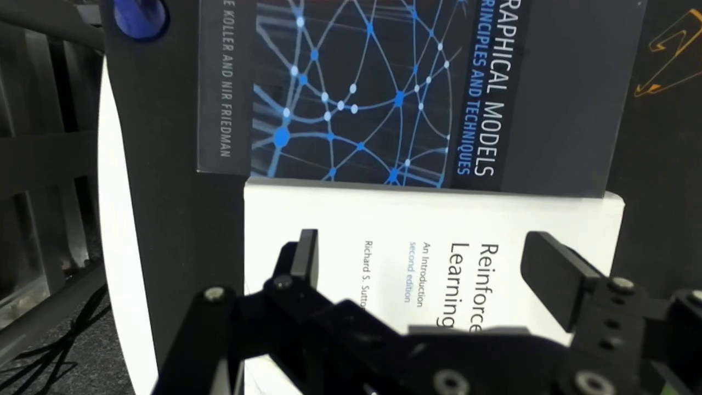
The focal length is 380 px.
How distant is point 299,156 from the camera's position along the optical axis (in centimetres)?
20.6

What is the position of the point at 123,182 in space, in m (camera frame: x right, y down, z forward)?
(-0.148, -0.009, 0.251)

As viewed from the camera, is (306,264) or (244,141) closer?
(306,264)

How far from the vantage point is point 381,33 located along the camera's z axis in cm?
19.7

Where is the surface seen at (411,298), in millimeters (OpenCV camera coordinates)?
(42, 66, 243)

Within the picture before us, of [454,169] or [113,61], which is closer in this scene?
[454,169]

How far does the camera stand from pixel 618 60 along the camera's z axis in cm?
21.0

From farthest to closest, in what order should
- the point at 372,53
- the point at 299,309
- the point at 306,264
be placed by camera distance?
the point at 372,53
the point at 306,264
the point at 299,309

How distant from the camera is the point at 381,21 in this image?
196 millimetres

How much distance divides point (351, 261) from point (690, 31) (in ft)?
0.960

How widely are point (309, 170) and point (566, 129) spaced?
5.84 inches

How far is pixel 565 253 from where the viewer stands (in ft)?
0.439

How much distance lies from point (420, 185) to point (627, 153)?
0.184 metres

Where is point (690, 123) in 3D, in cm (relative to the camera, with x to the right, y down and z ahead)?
(26.0, -5.5, 28.3)

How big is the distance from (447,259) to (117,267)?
0.226 m

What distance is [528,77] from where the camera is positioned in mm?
207

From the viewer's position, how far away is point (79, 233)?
2.703 ft

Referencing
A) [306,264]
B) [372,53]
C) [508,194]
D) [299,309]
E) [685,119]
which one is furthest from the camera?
[685,119]

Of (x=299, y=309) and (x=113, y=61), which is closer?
(x=299, y=309)

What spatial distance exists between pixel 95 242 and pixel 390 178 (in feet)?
2.880

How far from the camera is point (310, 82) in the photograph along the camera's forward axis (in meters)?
0.199

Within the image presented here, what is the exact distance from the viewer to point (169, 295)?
0.886ft

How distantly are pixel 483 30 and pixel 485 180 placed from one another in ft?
0.266
